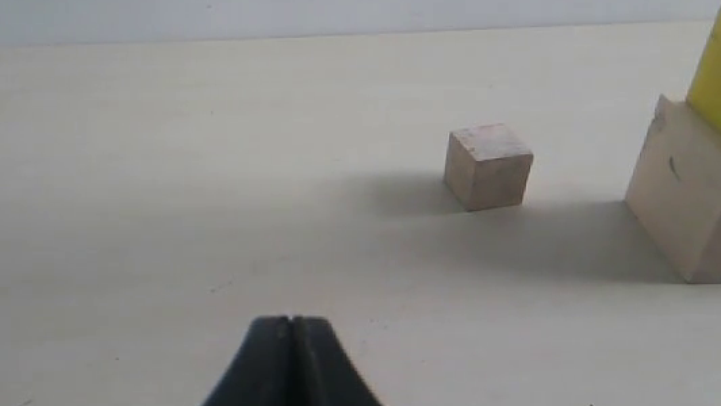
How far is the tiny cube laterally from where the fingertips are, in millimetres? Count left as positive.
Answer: -122
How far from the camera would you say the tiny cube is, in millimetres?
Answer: 416
